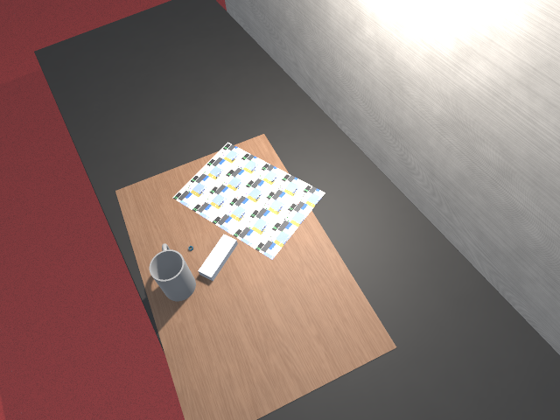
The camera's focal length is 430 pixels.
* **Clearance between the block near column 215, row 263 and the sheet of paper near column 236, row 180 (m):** 0.01 m
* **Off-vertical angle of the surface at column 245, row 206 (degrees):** 90°
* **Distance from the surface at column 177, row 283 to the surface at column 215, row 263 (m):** 0.11 m
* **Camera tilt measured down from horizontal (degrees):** 56°
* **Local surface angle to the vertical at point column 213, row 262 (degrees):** 89°
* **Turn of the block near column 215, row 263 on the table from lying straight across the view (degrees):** 61°
